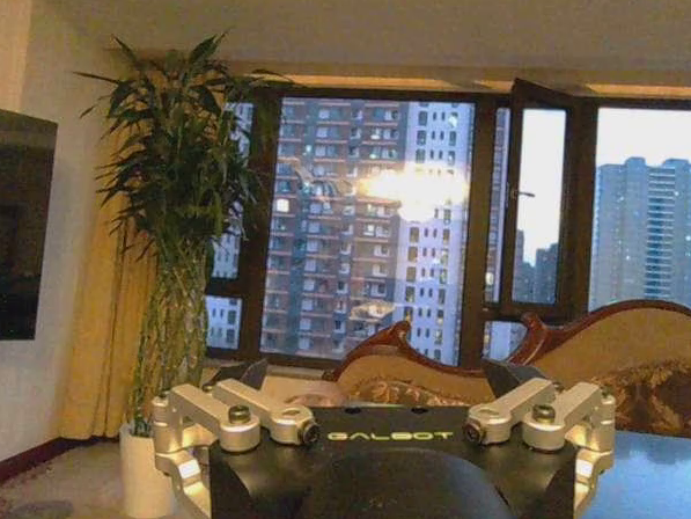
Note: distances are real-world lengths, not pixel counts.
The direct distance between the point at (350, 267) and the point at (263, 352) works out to 0.67 metres.
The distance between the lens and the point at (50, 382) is 2.03 metres.
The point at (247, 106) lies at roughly 2.58 metres from the camera.
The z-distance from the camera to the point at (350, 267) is 2.58 metres.
